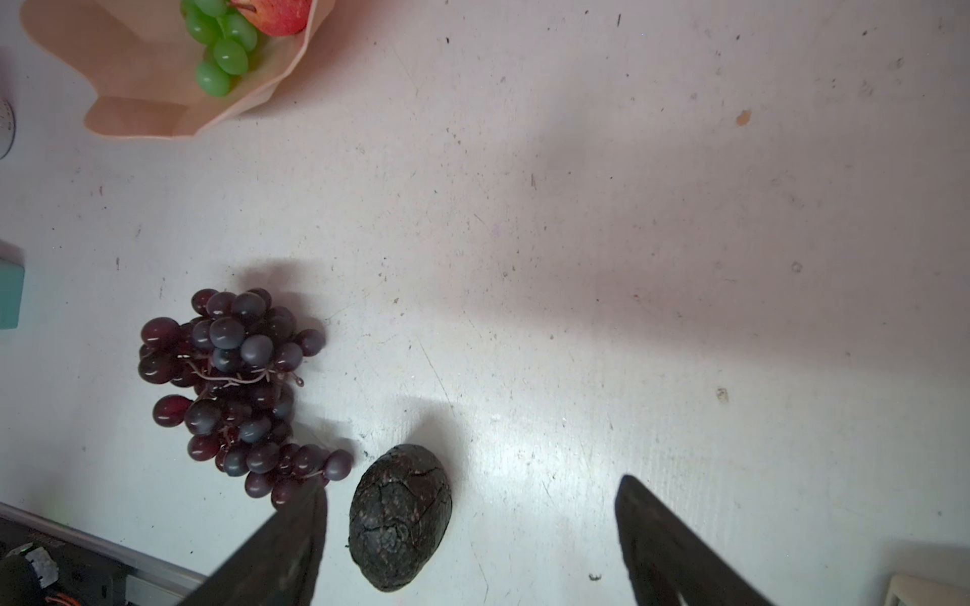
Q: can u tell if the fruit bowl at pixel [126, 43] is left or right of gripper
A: Left.
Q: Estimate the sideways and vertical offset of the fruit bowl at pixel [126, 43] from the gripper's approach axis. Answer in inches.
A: 9 inches to the left / 5 inches up.
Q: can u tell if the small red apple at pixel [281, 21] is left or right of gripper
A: Left.
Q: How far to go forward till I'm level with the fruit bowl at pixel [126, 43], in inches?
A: About 9 inches.
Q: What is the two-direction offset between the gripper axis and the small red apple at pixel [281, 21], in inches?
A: 4 inches to the left / 5 inches up.
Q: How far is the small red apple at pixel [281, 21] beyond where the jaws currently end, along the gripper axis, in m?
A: About 0.19 meters.
